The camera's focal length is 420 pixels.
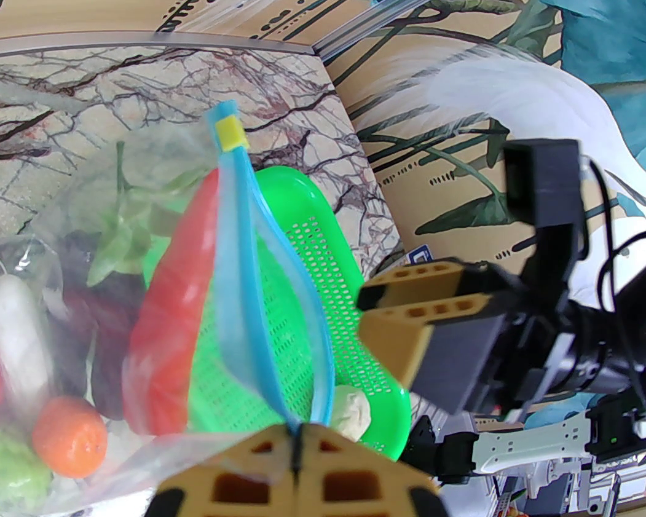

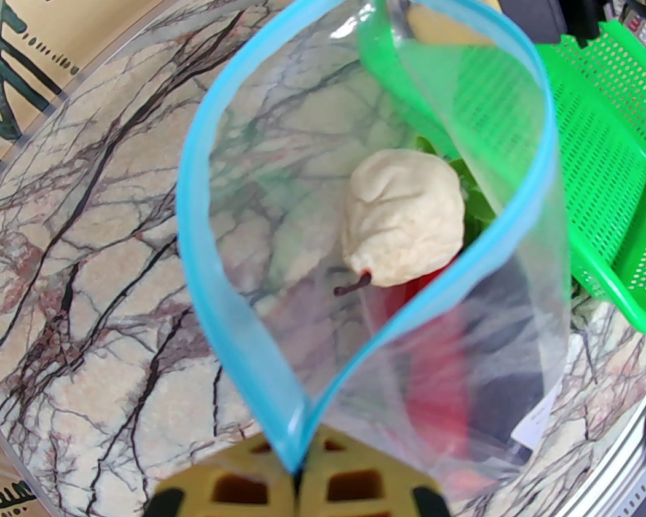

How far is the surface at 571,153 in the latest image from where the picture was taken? 0.349m
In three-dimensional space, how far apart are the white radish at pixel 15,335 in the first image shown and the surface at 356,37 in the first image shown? 0.792m
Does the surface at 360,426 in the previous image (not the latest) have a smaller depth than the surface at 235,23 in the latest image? Nope
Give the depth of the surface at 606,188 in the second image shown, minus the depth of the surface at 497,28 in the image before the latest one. -0.273m
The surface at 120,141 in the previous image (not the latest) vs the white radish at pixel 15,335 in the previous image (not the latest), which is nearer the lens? The white radish at pixel 15,335 in the previous image (not the latest)
